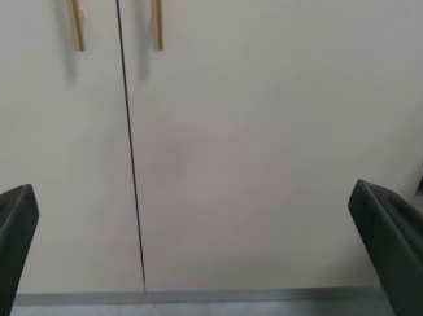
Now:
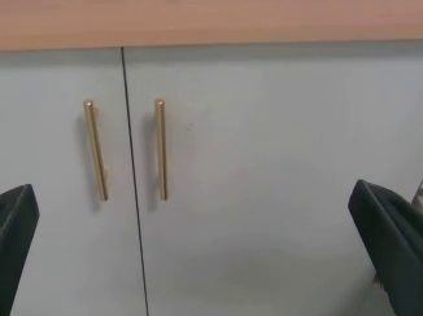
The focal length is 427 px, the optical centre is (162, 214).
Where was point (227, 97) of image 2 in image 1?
out of view
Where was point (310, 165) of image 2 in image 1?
[347, 7]
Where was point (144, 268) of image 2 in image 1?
[135, 172]
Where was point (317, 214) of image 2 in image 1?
[351, 89]
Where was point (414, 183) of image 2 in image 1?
out of view
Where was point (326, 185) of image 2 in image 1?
[365, 42]
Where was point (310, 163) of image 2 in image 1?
[347, 5]
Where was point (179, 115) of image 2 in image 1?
out of view
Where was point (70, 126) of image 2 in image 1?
out of view
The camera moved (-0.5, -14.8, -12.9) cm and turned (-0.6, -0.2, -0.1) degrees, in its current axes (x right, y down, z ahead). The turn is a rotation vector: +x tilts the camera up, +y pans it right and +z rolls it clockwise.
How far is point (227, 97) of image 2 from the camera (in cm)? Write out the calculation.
In image 1: out of view, so can't triangulate
Depth by eye ≈ 47.9 cm
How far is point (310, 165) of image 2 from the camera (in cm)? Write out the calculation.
In image 1: (347, 7)
Lens distortion: small
Corrected for the turn = (347, 7) rotated by (0.6, 0.2, 0.1) degrees = (350, 1)
Shift in y = 1 - 165 = -164 px
Pixels from centre = 1 - 214 = -213 px
Depth = (focal length × move down - pixels from centre × move ahead) / shift = (427 × (-14.8) - (-213) × (-12.9)) / (-164) = (-6319.6 - 2747.7) / (-164) = -9067.3 / (-164) = 55.3 cm
